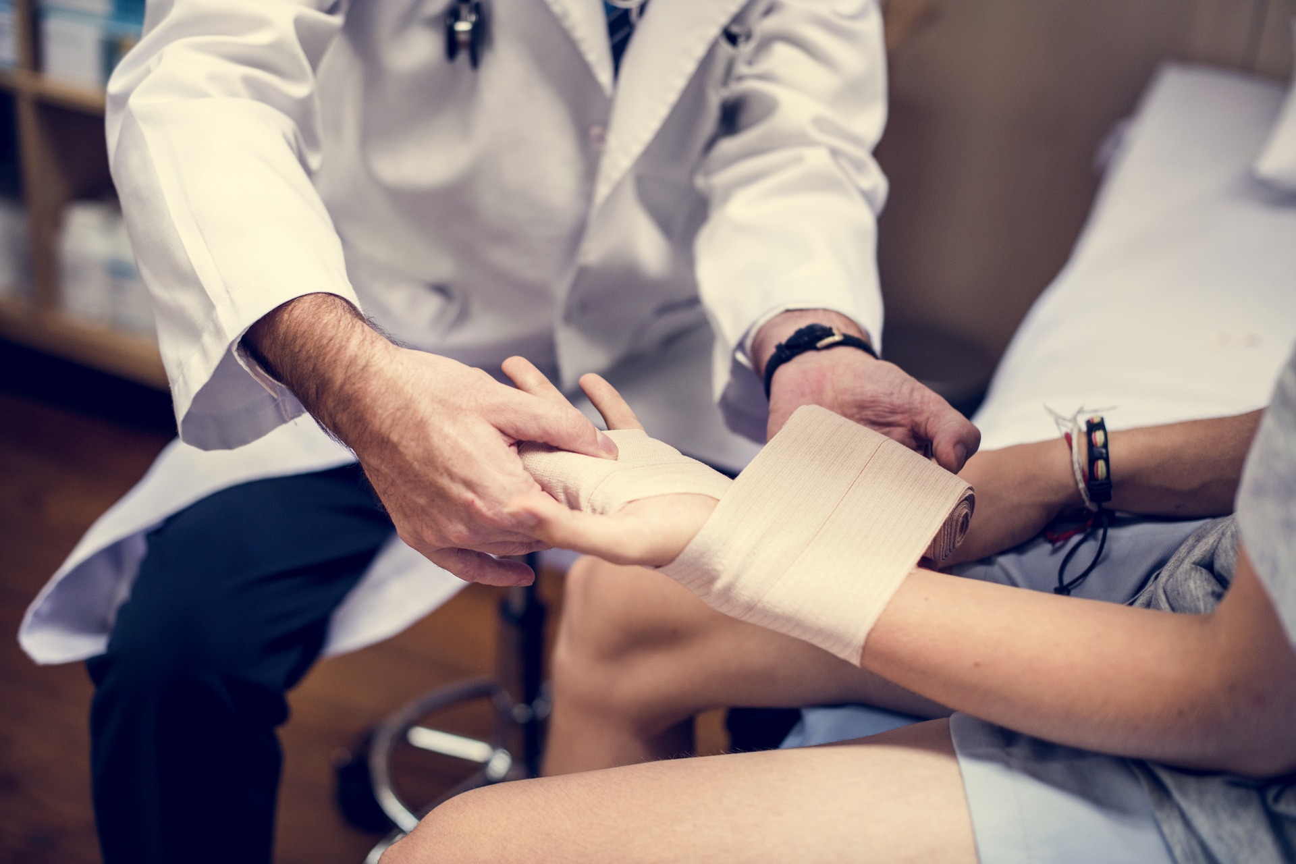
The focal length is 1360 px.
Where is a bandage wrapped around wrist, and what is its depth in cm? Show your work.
Pixel: (815, 530)
Edges: (559, 499), (971, 507)
Span in pixels = √((971 − 559)² + (507 − 499)²) = 412 px
Real span ≈ 19.5 cm
Depth = focal length × real span / span in pixels = 1360 × 19.5 / 412 = 64.4 cm
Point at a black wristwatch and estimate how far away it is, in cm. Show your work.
Pixel: (811, 343)
Edges: (765, 364), (857, 335)
Span in pixels = √((857 − 765)² + (364 − 335)²) = 96 px
Real span ≈ 6.0 cm
Depth = focal length × real span / span in pixels = 1360 × 6.0 / 96 = 85.0 cm
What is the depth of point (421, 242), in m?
1.004
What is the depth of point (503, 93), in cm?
95.8
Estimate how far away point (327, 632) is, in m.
0.982
